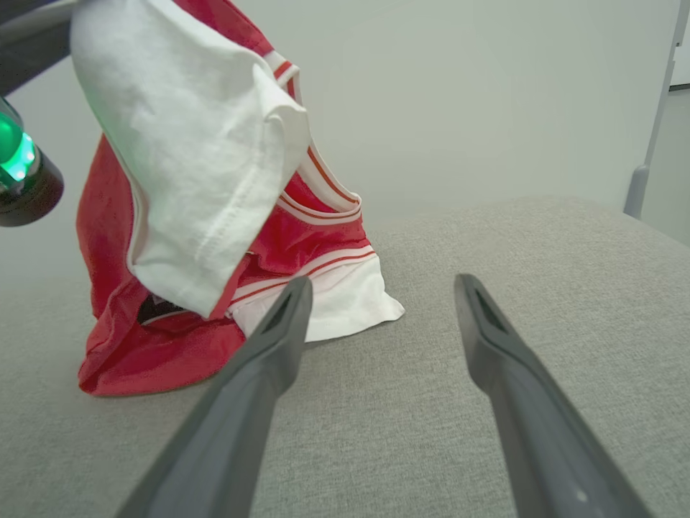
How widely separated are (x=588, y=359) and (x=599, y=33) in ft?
2.430

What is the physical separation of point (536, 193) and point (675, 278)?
57.6cm

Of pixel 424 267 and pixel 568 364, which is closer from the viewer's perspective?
pixel 568 364

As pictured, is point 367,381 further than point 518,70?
No

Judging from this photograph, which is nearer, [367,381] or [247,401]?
[247,401]

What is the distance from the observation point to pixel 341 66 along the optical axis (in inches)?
25.77

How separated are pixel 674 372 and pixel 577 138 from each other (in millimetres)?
710

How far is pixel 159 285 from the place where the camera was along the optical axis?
167 millimetres

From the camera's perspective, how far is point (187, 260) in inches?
6.42

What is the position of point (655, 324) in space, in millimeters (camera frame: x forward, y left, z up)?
(241, -228, -48)

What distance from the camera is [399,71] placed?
66.4 centimetres

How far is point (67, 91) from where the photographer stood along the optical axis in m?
0.652

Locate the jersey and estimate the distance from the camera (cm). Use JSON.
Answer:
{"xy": [197, 180], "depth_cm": 15.2}

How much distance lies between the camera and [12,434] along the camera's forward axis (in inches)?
9.96

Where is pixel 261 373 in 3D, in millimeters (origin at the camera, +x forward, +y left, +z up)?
(77, 18, -25)

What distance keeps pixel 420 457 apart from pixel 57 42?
25.9 cm

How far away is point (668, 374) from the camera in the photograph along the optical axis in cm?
20.6

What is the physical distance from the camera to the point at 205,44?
13.9cm
